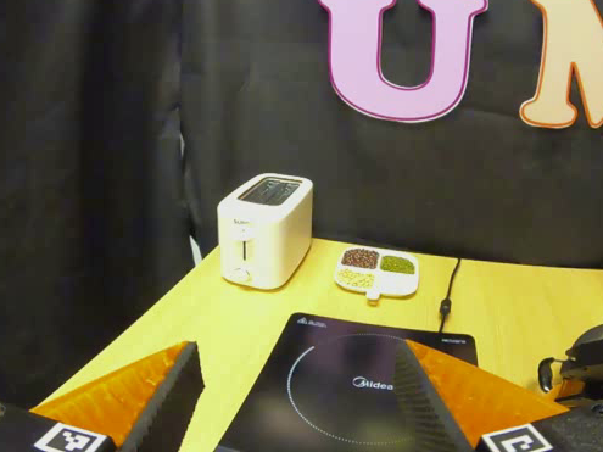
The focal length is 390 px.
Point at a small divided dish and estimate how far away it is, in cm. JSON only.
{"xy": [377, 271], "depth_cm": 68.4}
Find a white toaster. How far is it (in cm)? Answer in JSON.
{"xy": [268, 207], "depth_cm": 63.9}
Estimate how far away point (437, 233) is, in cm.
74.4
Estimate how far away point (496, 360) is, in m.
0.451
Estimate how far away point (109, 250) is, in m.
0.748
